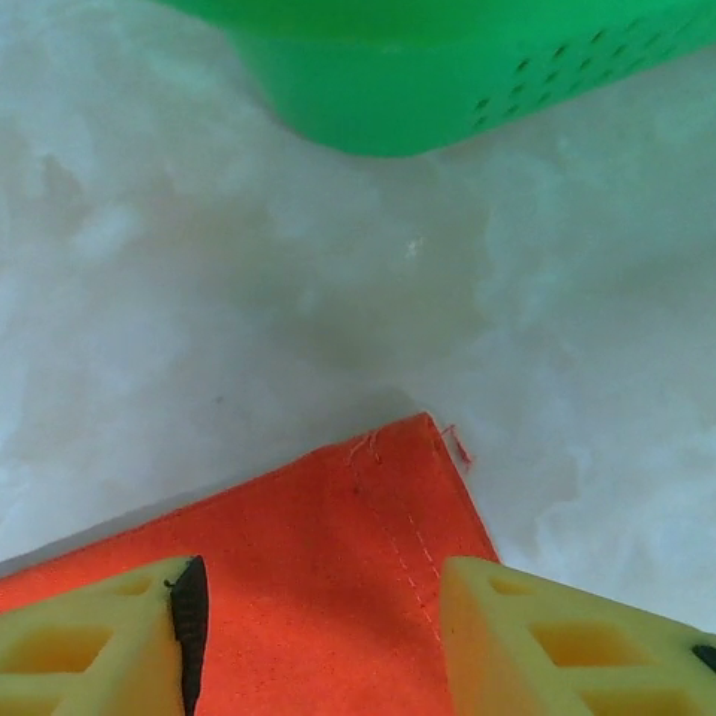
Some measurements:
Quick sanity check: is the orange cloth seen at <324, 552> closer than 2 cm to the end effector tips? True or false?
false
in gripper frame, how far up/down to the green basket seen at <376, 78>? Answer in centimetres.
7.3 cm up
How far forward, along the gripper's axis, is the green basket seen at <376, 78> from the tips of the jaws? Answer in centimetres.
about 3.8 cm
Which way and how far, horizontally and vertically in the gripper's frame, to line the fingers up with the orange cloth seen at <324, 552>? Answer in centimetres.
0.1 cm right / 2.2 cm down
